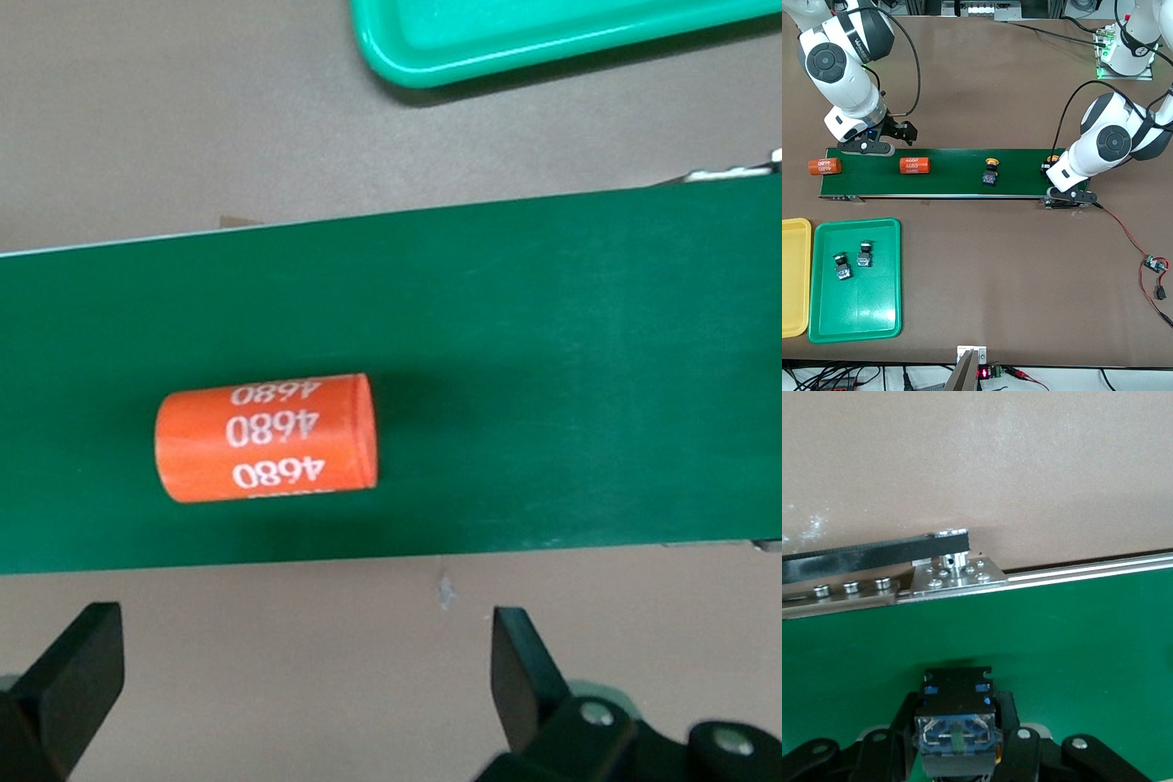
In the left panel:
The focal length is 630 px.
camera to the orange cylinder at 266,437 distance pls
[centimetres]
23 centimetres
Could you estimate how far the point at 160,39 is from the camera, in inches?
12 inches
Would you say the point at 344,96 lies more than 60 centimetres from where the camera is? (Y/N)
N
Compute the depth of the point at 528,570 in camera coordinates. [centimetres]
36 centimetres
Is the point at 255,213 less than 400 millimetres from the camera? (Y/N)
Y
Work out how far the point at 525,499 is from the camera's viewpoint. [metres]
0.27 metres
